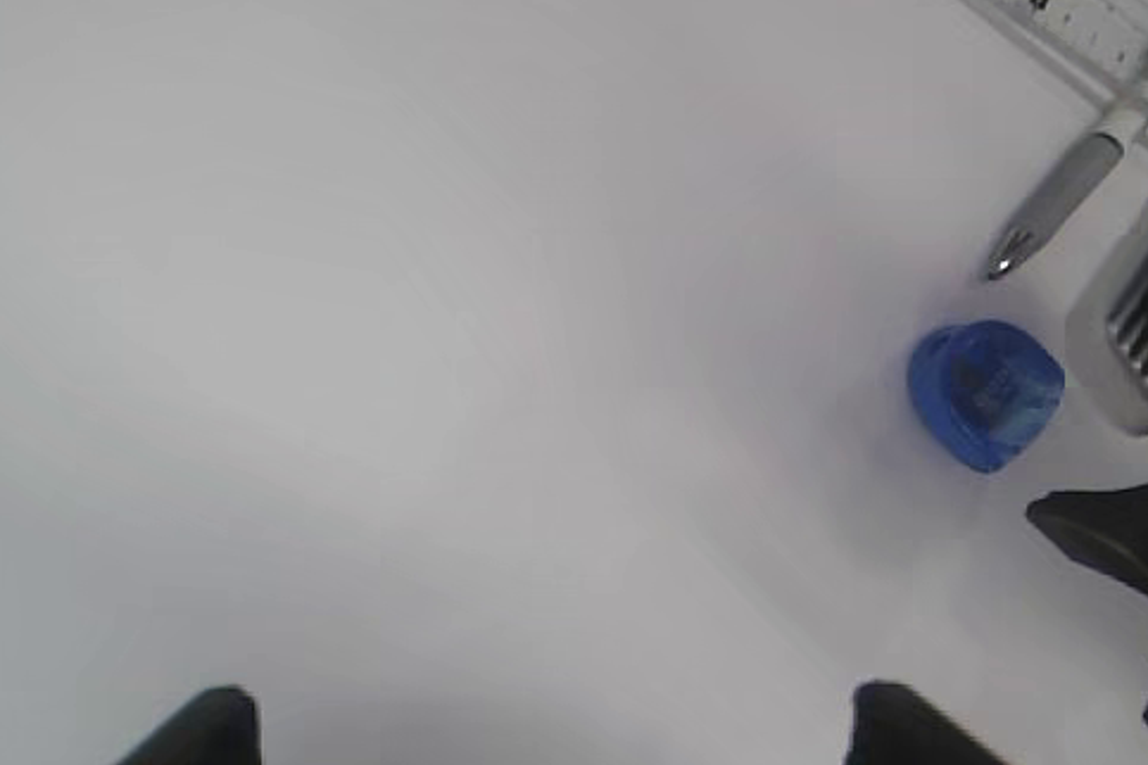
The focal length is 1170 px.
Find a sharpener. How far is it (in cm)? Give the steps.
Position in the image: (985, 395)
Endpoints: (928, 333), (1034, 439)
Apparent size = √((1034 − 928)² + (439 − 333)²) = 150 px
Real size ≈ 4.0 cm
Distance = focal length × real size ÷ apparent size = 1170 × 4.0 ÷ 150 = 31.2 cm
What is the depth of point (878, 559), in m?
0.33
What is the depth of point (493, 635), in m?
0.30
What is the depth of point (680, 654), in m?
0.31
